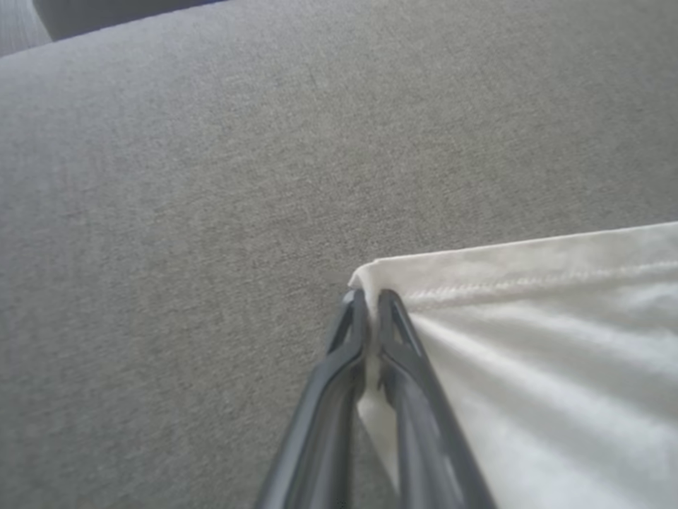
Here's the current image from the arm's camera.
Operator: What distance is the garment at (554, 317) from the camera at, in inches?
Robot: Approximately 4.7 inches.
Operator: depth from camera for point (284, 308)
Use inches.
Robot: Approximately 4.6 inches.
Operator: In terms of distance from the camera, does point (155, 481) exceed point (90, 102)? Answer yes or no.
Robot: No.
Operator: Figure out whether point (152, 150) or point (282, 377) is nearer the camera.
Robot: Point (282, 377).
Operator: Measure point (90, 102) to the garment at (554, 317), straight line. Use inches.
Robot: Approximately 7.9 inches.
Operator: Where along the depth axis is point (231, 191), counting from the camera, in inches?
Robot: Approximately 5.1 inches.
